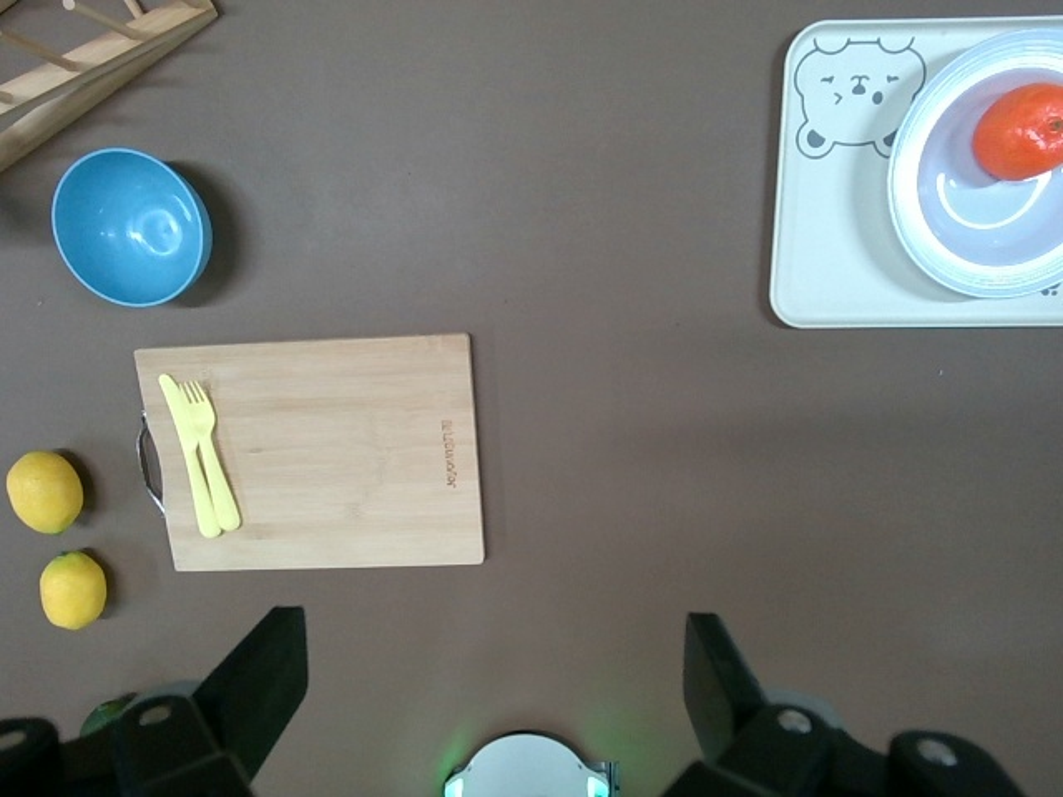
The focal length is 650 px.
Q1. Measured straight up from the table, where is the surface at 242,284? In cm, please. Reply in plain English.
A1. It's 0.0 centimetres up.

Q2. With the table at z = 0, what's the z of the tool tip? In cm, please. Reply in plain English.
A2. I'd estimate 48.2 centimetres.

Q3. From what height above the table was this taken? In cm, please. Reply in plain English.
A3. The camera is at 62.9 centimetres.

